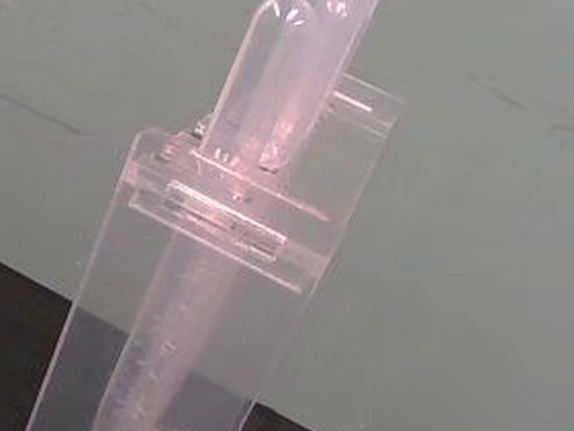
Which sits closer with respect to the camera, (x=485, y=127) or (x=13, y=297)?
(x=13, y=297)

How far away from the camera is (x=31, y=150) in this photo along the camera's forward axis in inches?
28.02

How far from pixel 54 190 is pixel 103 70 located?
127mm

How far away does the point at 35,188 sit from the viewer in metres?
0.726

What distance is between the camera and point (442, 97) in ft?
2.033

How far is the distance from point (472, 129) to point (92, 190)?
0.328 metres

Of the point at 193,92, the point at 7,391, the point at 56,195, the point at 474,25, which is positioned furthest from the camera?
the point at 56,195

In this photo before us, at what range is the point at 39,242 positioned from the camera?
0.745 metres

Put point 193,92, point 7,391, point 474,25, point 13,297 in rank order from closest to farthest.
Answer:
point 7,391 < point 13,297 < point 474,25 < point 193,92

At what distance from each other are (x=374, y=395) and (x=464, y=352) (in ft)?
0.295

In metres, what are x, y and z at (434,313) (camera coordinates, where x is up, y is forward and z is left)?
(-0.081, 0.683, -0.118)

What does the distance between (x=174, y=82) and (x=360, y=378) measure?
0.998 ft

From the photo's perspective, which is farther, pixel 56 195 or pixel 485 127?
pixel 56 195

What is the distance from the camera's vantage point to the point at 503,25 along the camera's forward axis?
59.3cm

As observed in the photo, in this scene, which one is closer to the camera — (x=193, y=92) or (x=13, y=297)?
(x=13, y=297)

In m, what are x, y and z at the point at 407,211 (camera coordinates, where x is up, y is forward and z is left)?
(0.003, 0.656, -0.093)

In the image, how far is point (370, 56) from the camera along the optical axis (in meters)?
0.619

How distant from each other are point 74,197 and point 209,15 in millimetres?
211

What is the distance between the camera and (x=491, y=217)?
2.110ft

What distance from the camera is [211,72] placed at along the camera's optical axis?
2.144 feet

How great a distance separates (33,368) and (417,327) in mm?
395

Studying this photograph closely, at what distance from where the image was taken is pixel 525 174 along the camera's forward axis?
2.053ft

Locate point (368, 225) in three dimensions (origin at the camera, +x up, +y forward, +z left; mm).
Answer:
(-8, 668, -64)
